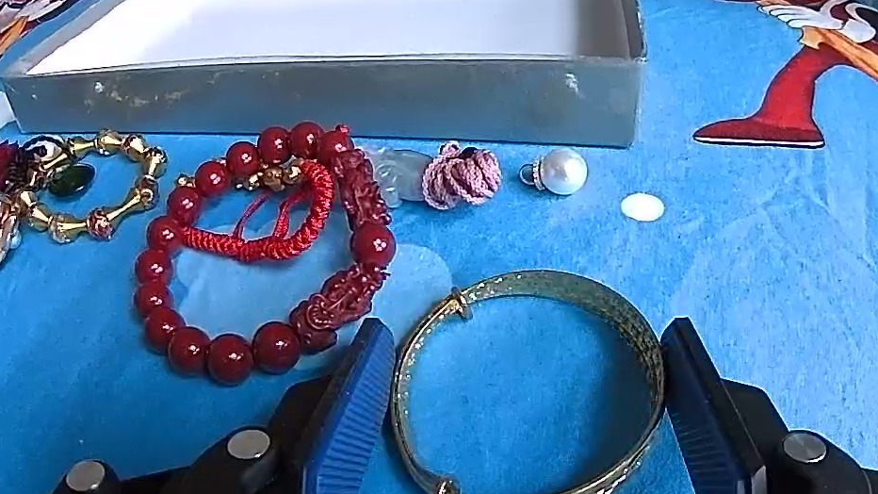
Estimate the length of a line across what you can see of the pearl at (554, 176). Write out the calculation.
True size ≈ 1.7 cm
Edges: (534, 189), (583, 159)
Size in pixels = √((583 - 534)² + (189 - 159)²) = 57 px
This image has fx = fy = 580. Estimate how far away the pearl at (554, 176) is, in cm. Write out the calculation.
Depth = focal length × true size / size in pixels = 580 × 1.7 / 57 = 17.3 cm
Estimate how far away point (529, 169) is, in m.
0.180
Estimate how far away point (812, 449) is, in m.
0.068
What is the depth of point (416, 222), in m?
0.164
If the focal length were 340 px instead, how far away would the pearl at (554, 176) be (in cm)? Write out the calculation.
Depth = focal length × true size / size in pixels = 340 × 1.7 / 57 = 10.1 cm
